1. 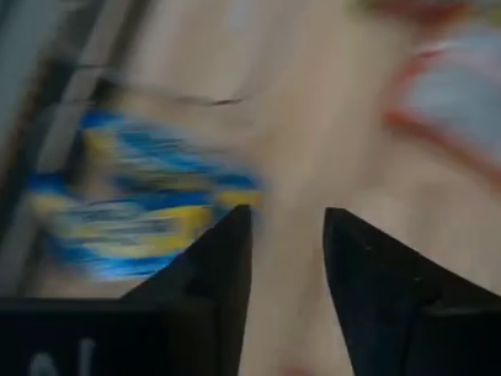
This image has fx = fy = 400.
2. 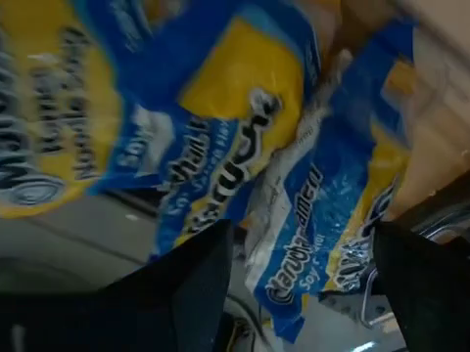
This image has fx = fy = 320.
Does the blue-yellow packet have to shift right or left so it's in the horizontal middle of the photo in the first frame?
Right.

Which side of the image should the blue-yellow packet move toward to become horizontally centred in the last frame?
Left.

